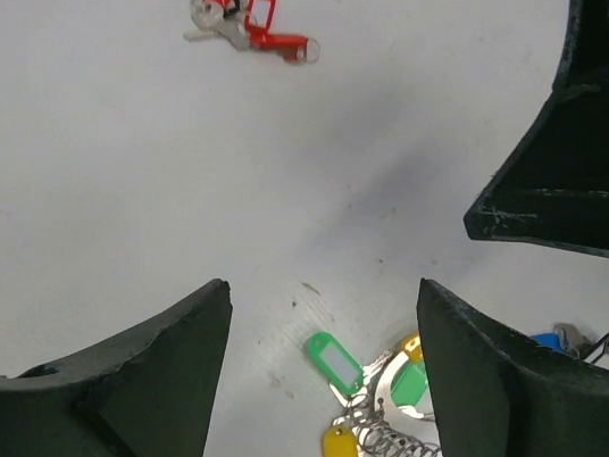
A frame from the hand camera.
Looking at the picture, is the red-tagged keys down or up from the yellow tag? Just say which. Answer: up
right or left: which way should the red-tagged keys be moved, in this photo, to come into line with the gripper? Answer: right
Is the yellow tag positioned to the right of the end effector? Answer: yes
